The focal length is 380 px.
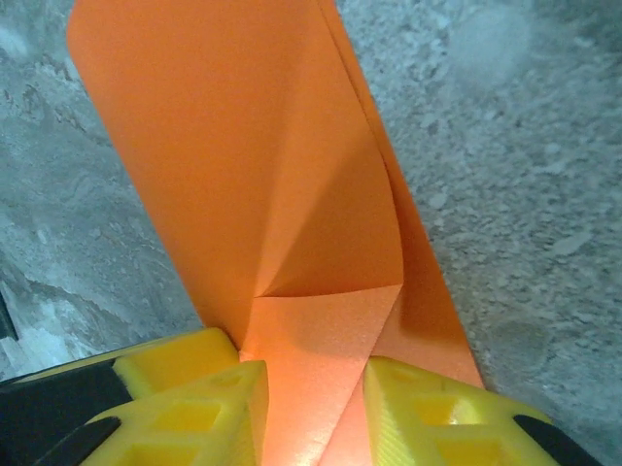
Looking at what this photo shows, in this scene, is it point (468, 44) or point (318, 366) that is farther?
point (318, 366)

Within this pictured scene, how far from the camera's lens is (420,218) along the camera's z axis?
7.7 centimetres

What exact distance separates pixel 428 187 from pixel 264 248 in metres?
0.052

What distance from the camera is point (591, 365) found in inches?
2.62

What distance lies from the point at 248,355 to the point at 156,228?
58mm

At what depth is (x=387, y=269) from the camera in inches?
3.37

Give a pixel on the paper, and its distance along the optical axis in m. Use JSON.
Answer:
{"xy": [243, 165], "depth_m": 0.102}

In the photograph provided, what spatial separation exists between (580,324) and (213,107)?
9.6 centimetres

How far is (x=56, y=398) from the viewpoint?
0.099 meters

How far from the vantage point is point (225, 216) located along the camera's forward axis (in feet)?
0.375

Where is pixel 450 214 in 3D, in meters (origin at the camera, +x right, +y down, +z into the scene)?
(0.027, -0.004, 0.073)

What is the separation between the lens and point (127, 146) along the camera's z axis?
0.134 meters

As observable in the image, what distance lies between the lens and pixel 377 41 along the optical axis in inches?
2.76

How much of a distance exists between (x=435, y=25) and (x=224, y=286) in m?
0.097

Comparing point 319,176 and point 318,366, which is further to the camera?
point 318,366

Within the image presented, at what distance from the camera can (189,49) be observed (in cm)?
9.9

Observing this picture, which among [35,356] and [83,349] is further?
[35,356]

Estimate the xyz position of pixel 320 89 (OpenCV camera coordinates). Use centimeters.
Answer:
(0.2, -3.1, 8.0)
